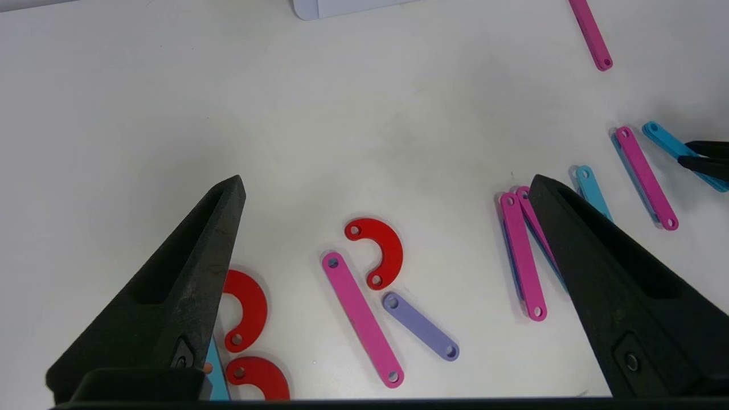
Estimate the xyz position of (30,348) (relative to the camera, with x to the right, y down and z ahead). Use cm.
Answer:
(-25.9, 11.4, 28.5)

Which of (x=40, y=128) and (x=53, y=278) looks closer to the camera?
(x=53, y=278)

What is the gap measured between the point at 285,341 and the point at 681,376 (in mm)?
295

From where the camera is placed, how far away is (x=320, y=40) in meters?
0.391

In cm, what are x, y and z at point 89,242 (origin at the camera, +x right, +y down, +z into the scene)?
(-23.1, 3.4, 30.9)

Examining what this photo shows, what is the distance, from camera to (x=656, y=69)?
0.472 metres

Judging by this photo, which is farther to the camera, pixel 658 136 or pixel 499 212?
pixel 658 136

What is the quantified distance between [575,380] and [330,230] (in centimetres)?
28.6

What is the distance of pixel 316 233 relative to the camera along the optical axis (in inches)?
13.55

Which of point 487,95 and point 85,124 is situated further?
point 487,95

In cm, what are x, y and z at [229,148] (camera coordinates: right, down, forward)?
(-12.4, -5.1, 34.7)

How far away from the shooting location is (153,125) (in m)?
0.340

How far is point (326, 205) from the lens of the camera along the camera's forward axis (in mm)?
352

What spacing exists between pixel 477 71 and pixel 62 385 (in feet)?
1.448

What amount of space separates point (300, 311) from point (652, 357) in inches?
11.20

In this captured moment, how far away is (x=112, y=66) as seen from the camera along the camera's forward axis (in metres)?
0.346

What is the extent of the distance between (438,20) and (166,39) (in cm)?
29.6

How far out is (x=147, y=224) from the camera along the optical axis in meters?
0.320

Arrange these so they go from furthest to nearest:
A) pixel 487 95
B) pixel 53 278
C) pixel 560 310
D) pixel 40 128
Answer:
pixel 487 95 → pixel 560 310 → pixel 40 128 → pixel 53 278

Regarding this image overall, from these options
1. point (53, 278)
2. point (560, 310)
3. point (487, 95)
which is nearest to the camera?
point (53, 278)

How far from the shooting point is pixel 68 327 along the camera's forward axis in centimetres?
29.3

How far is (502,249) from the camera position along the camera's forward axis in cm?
37.6

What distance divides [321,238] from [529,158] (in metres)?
0.247
